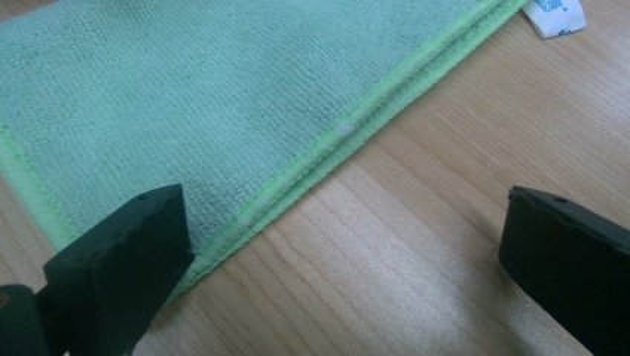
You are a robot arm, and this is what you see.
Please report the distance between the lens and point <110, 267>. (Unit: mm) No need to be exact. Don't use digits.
fifty-six millimetres
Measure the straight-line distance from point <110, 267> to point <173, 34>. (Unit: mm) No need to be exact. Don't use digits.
one hundred one millimetres
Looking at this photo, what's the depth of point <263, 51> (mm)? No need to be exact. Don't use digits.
one hundred twenty millimetres
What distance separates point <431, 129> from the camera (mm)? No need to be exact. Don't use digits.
one hundred sixteen millimetres
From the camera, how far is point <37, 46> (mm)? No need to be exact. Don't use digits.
one hundred twenty millimetres
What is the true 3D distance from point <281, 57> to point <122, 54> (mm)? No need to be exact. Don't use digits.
sixty-one millimetres
